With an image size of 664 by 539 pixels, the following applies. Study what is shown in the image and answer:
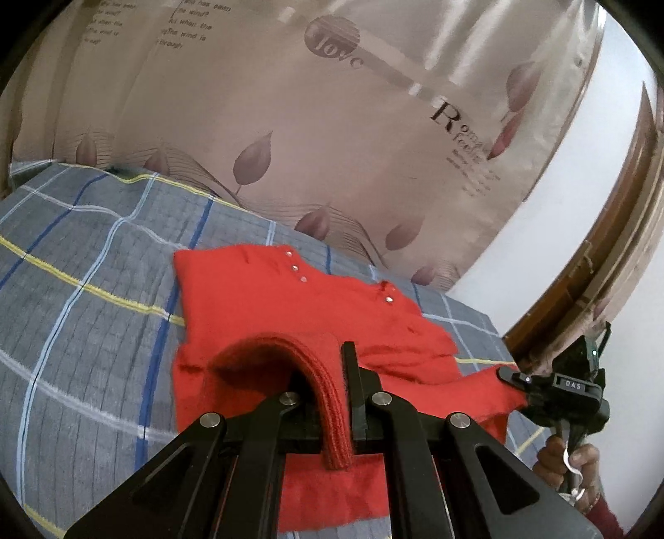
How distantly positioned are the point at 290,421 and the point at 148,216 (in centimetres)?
32.8

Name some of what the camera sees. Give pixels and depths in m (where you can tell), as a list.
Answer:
- checked bedspread (83,314)
- small sweater (265,314): 0.240 m
- curtain (290,124): 0.315 m

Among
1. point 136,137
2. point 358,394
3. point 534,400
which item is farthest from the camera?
point 136,137

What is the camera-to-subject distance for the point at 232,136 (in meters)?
0.310

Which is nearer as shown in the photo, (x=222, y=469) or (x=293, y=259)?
(x=222, y=469)

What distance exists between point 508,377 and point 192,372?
317mm

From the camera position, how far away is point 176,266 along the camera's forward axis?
9.31 inches

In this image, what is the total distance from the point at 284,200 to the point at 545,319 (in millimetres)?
1214

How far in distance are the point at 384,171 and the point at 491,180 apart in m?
0.238

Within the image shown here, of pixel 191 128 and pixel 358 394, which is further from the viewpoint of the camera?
pixel 191 128

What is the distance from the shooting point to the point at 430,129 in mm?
315

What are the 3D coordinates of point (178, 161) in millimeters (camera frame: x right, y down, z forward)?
(-238, -183, 308)

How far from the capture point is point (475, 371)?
42.3cm

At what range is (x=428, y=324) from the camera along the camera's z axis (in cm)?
40.9

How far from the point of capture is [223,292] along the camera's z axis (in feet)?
0.752

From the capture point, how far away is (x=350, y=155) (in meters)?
0.354

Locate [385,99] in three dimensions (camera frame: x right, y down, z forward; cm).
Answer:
(7.7, -26.2, 29.5)

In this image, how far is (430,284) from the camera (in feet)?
1.897
